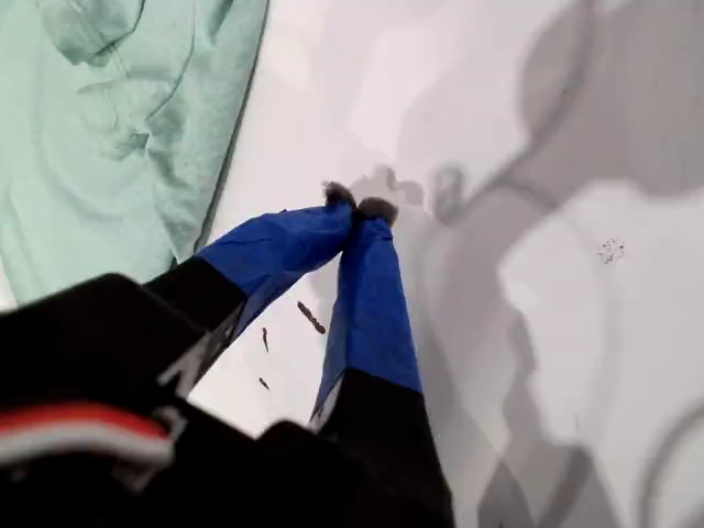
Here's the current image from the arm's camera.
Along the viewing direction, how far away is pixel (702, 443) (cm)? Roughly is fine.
Roughly 12 cm.

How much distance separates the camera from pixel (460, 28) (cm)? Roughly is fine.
About 14 cm.

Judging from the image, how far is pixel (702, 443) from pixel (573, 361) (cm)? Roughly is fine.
Looks like 3 cm.

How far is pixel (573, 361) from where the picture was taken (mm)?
Around 139 mm.

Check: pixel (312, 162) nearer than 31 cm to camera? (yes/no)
Yes.

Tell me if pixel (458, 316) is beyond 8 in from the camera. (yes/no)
No.

